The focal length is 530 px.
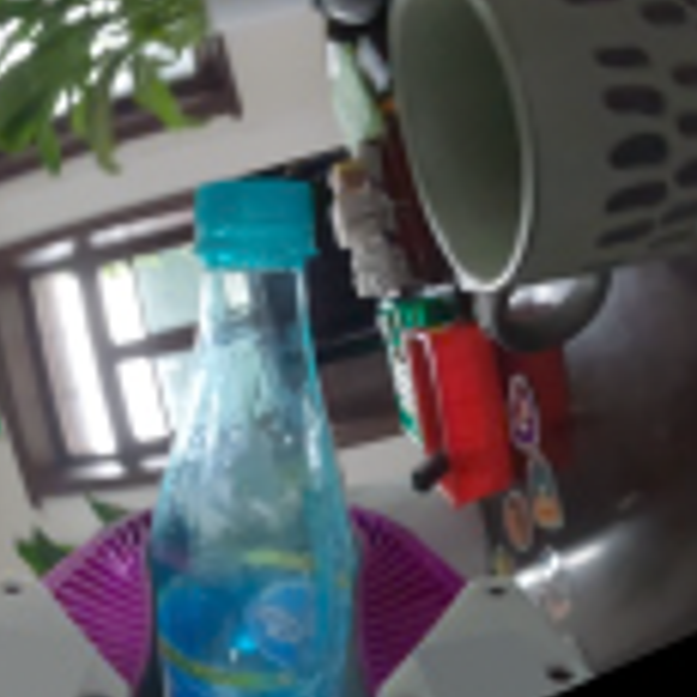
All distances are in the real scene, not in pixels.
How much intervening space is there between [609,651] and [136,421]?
12.573 ft

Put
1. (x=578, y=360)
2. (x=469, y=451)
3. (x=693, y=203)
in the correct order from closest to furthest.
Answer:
(x=693, y=203) → (x=578, y=360) → (x=469, y=451)

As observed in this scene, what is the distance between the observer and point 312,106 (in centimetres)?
334.5

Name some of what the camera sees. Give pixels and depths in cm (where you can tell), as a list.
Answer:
- white mug (572, 118): 10.0 cm
- clear blue water bottle (257, 530)
- leafy green plant (75, 33): 47.4 cm
- teal cap (263, 233)
- dark-framed window (87, 336)

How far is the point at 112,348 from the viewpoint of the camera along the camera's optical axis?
359.3 cm

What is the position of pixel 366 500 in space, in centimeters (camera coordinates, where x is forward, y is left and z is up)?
(55.0, -2.3, -16.1)

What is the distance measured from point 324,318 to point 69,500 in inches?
126.00

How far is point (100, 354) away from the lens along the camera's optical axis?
3574 mm

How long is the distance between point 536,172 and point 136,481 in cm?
371.7

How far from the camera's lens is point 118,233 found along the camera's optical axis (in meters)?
3.288

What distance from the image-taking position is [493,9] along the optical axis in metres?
0.096

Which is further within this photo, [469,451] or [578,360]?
[469,451]

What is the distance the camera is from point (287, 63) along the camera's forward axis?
3.066 meters

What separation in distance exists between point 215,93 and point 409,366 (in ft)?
10.903

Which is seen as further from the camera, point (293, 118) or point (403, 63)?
point (293, 118)

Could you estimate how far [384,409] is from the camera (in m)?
3.659

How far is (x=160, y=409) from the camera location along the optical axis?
12.111 feet

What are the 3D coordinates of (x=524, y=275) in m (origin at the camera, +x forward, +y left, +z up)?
(0.135, -0.047, 0.018)
